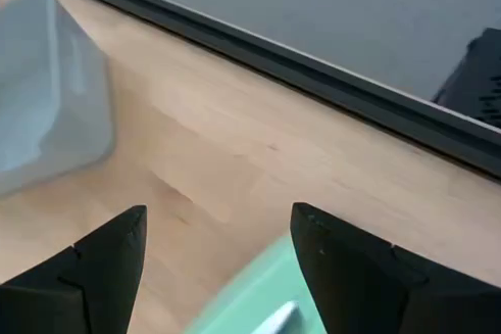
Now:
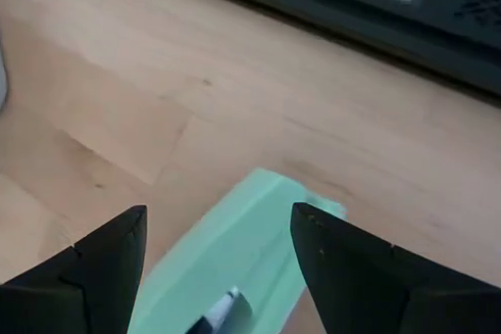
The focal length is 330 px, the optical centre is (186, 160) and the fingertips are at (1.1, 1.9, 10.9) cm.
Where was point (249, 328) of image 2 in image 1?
out of view
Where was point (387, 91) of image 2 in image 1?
[415, 167]
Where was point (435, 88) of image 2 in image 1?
[455, 168]
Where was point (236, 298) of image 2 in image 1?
[291, 311]
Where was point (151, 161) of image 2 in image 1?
[225, 204]
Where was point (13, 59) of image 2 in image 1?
[120, 117]
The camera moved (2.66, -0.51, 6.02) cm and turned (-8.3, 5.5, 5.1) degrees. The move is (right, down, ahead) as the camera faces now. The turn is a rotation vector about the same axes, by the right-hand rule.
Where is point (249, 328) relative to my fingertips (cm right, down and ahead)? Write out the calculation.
Same point in image 1: out of view, so can't triangulate
Depth by eye ≈ 14.0 cm
Right of the camera = (x − centre x) × depth / focal length = (249 − 186) × 14.0 / 330 = 2.7 cm
Down from the camera = (y − centre y) × depth / focal length = (328 − 160) × 14.0 / 330 = 7.1 cm
Offset = (right, down, depth) − fingertips = (2.7, 7.1, 14.0) − (1.1, 1.9, 10.9) = (1.6, 5.2, 3.1) cm
Between the fingers? no
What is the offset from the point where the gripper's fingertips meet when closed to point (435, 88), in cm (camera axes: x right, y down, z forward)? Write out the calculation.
Same point in image 1: (455, 168)
Lens distortion: small
Without the rotation = (455, 168) rotated by (8.3, -5.5, -5.1) degrees = (406, 100)
Shift in x = 406 − 435 = -29 px
Pixels from centre = 406 − 186 = 220 px
Depth = (focal length × move right − pixels from centre × move ahead) / shift = (330 × 2.66 − 220 × 6.02) / (-29) = (877.8 − 1324.4) / (-29) = -446.6 / (-29) = 15.4 cm
Right of the camera ≈ 11.8 cm
Down from the camera ≈ -3.4 cm
Offset = (right, down, depth) − fingertips = (11.8, -3.4, 15.4) − (1.1, 1.9, 10.9) = (10.7, -5.3, 4.5) cm
Between the fingers? no
